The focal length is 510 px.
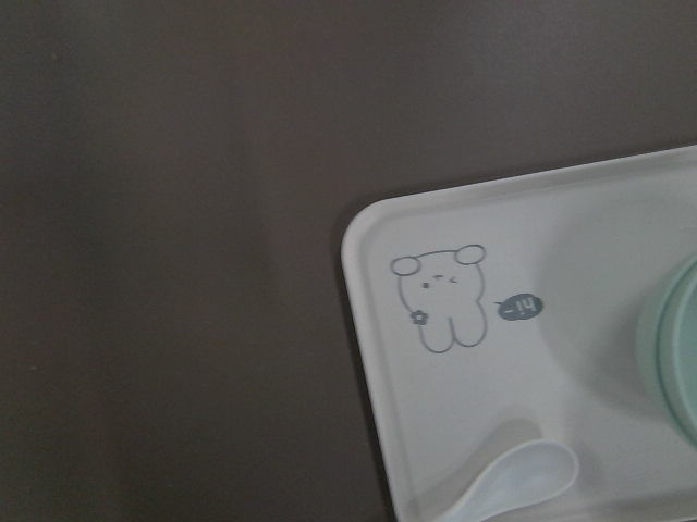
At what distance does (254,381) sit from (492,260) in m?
0.168

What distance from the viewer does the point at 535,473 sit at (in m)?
0.301

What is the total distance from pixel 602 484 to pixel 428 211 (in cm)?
20.0

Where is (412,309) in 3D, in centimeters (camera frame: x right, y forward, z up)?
(3.9, 31.7, -2.9)

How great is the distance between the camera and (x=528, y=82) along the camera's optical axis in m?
0.322

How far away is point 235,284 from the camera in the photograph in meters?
0.322

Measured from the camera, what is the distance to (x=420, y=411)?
0.315 m

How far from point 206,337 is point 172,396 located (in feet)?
0.141

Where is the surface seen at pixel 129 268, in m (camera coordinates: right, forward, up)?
(-0.141, 0.324, -0.003)

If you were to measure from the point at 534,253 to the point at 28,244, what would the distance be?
1.060 ft

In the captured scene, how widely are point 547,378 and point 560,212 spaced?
10.4 cm

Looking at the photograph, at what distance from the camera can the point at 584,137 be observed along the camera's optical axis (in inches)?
12.61

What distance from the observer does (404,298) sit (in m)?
0.317

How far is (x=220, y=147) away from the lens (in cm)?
32.5

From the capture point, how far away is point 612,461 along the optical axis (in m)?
0.312

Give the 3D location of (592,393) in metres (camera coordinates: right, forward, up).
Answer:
(0.151, 0.314, -0.080)

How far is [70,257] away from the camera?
0.326 m
